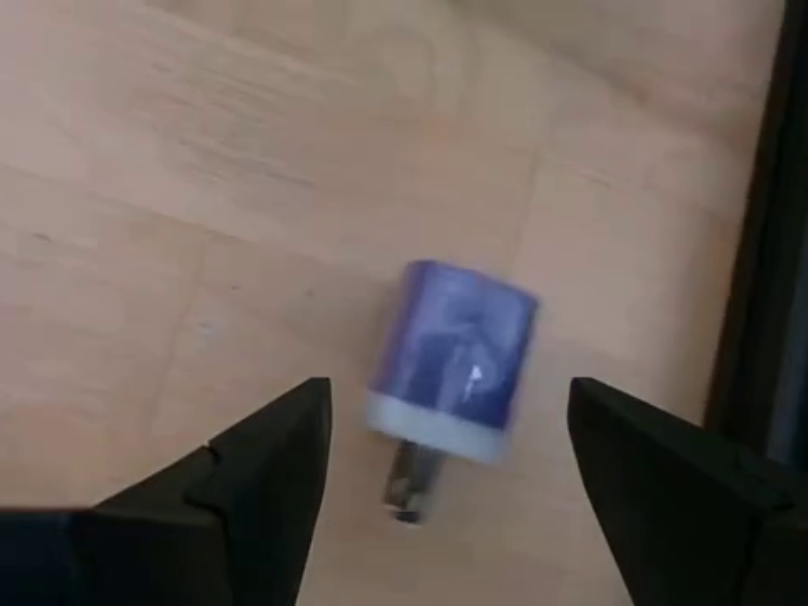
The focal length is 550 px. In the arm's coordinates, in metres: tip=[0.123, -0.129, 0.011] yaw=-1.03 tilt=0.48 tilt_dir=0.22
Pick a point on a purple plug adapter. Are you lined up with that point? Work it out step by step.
Purple plug adapter: at (453, 361)
Where the gripper would land: (446, 397)
Gap right in the picture ≈ 0.001 m
Gap up in the picture ≈ 0.008 m
Picture right, in the arm's axes = (cos(yaw), sin(yaw)) = (cos(-1.03), sin(-1.03)) = (0.515, -0.857)
Picture up, in the arm's axes = (-sin(yaw), cos(yaw)) = (0.857, 0.515)
Move = gap right × picture right + gap up × picture up = 0.001 × (0.515, -0.857) + 0.008 × (0.857, 0.515) = (0.007, 0.003) m
Target = tip + move = (0.123, -0.129) + (0.007, 0.003) = (0.130, -0.126) m
Length of the move = √(0.007² + 0.003²) = 0.008 m
Lined up (within 0.02 m)? 0.008 < 0.02, so yes
